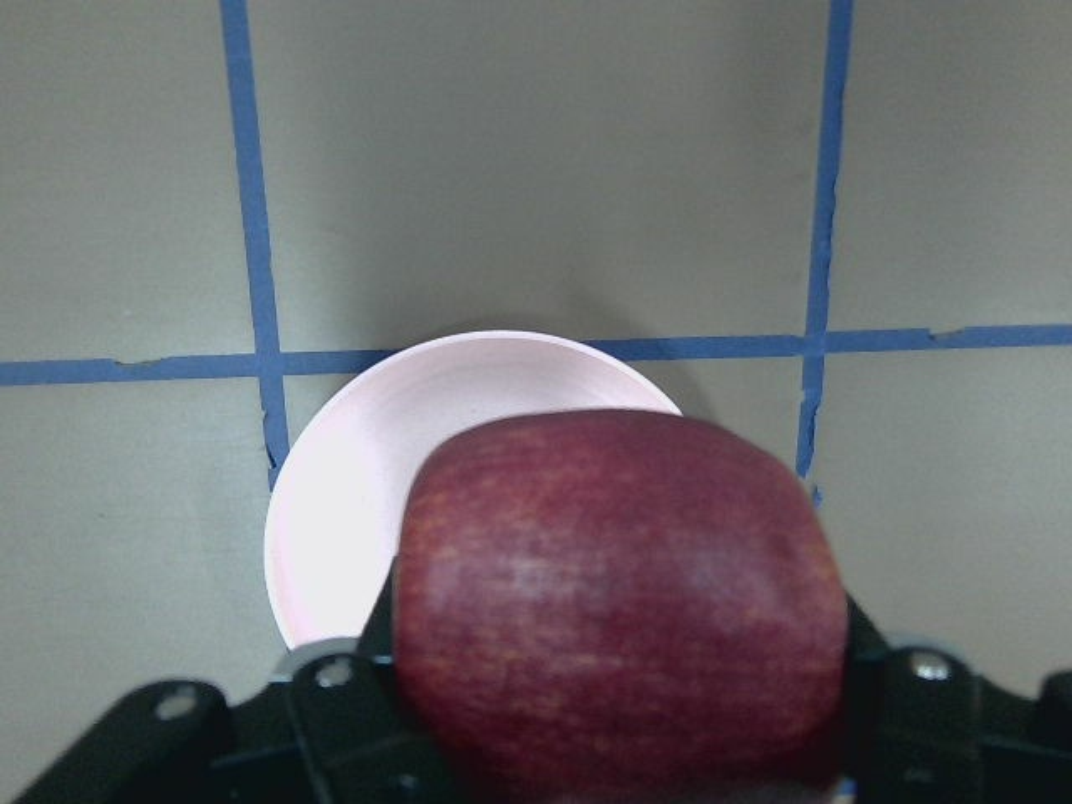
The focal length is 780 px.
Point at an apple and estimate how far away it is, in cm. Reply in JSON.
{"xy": [620, 595], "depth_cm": 10.7}
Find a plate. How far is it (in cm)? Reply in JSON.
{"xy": [337, 506], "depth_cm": 34.2}
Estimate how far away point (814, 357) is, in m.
0.358
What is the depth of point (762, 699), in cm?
10.7
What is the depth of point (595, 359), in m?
0.320
